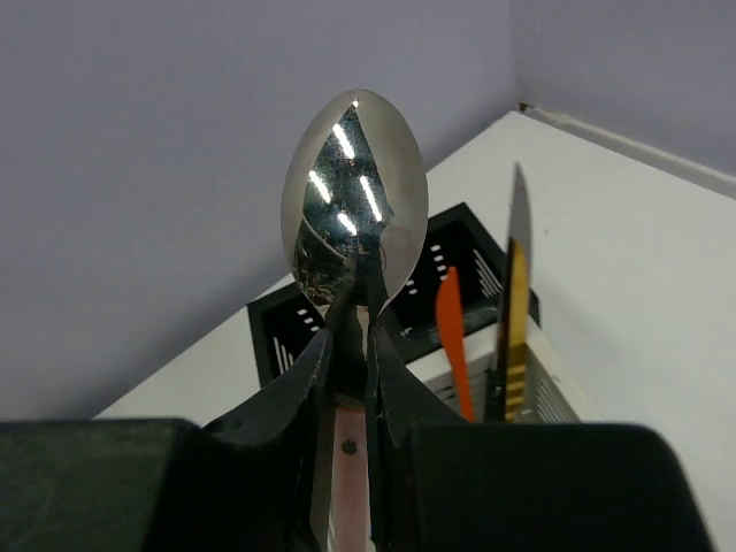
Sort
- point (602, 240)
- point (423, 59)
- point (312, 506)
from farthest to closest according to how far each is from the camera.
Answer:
1. point (423, 59)
2. point (602, 240)
3. point (312, 506)

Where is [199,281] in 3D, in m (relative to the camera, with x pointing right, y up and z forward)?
(-0.197, -0.002, 0.522)

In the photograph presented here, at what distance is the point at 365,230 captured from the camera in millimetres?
126

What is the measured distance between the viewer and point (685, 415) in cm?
32.9

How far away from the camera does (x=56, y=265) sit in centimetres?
42.9

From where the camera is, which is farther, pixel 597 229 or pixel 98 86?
pixel 597 229

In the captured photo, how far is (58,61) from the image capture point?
34.8 centimetres

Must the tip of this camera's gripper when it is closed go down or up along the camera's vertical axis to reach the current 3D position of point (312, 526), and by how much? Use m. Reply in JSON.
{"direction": "down", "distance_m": 0.021}

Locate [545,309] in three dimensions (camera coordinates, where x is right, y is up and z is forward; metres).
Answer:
(0.160, -0.028, 0.415)

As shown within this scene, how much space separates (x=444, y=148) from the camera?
0.610 metres

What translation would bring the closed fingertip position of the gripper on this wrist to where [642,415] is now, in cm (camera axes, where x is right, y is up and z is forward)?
(20.9, -8.3, 18.8)

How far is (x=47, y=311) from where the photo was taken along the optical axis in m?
0.448

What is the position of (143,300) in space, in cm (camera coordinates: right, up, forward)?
(-25.1, -2.4, 49.9)

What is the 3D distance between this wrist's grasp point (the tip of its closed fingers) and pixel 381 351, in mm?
31

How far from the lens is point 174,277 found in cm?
50.3

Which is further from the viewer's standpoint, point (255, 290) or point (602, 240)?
point (255, 290)

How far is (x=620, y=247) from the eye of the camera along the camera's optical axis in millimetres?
433

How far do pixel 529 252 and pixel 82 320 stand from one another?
0.452 metres

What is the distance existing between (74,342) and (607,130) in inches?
26.05

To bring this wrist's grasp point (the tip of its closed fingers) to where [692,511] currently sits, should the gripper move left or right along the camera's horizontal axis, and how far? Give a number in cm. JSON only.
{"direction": "right", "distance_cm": 2.7}

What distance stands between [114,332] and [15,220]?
0.158 m

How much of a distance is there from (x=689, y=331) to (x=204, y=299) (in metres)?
0.490

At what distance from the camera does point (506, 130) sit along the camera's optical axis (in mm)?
588

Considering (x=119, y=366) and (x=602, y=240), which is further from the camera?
(x=119, y=366)

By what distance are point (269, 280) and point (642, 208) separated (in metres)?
0.425

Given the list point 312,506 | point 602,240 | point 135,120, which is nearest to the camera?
point 312,506

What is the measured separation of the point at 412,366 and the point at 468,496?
9.67 inches
